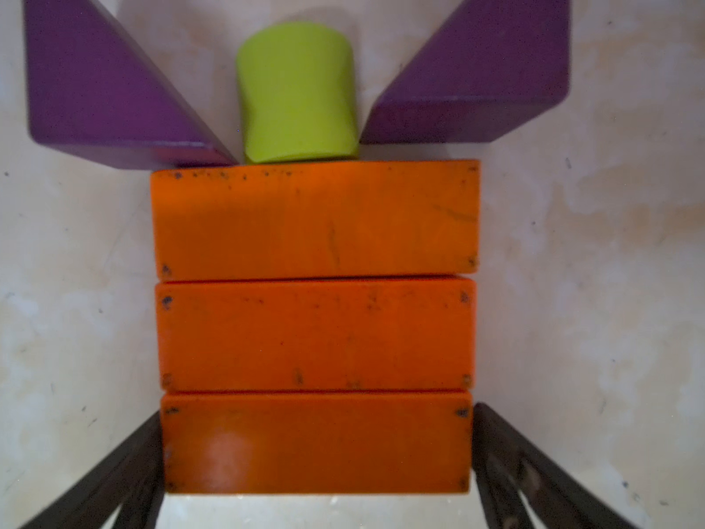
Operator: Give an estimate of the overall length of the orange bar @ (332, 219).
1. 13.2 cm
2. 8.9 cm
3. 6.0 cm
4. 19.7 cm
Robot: 2
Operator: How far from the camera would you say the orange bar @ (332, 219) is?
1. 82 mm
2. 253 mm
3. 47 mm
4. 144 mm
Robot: 1
